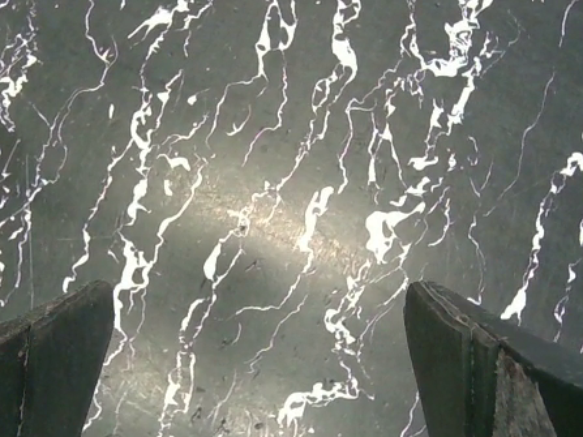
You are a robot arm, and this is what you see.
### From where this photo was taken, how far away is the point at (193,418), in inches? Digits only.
14.8

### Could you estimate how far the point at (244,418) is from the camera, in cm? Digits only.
38.0

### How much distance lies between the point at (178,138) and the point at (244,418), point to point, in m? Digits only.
0.214

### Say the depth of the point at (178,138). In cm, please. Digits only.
38.1

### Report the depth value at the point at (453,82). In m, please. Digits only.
0.408

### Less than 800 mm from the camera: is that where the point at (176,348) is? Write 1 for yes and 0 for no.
1

